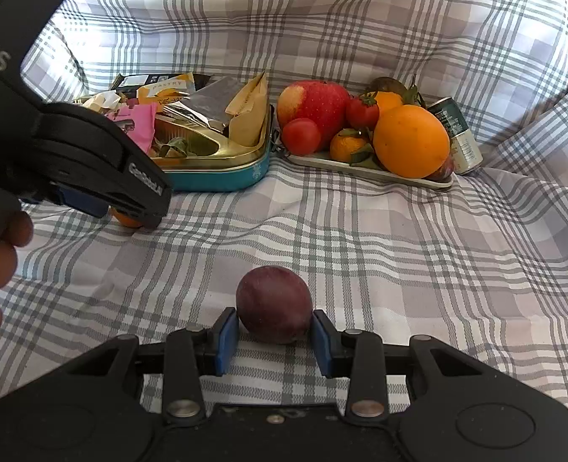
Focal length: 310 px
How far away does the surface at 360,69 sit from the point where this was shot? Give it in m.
0.353 m

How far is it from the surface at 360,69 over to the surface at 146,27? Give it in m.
0.285 m

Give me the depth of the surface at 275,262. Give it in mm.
197 mm

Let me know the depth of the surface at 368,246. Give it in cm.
21.4 cm

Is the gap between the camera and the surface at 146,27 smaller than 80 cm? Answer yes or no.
yes

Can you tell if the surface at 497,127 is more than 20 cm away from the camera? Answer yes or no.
yes

